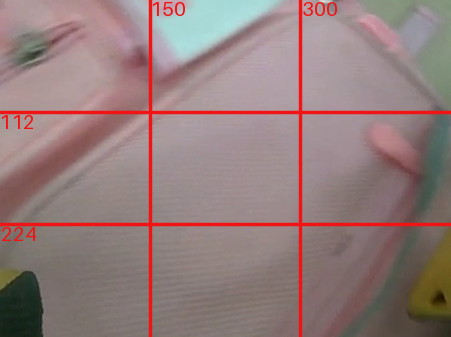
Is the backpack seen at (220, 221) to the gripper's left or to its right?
left
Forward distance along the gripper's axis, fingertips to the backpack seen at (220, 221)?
0.090 metres
